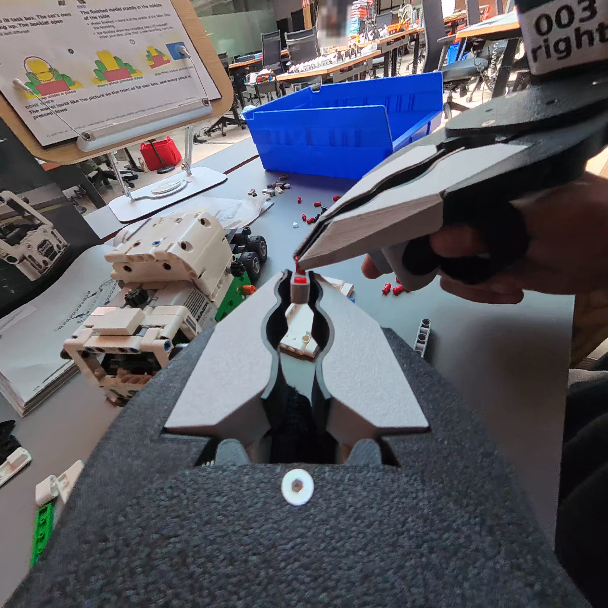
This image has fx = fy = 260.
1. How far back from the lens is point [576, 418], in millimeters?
about 204 millimeters
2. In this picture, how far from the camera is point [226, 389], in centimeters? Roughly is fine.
about 7 centimeters
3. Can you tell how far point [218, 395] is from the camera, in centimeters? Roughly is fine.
about 7 centimeters
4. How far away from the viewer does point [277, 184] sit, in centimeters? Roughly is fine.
about 47 centimeters
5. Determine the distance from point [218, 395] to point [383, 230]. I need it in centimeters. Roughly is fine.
about 9 centimeters
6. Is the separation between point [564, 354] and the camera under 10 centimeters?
no
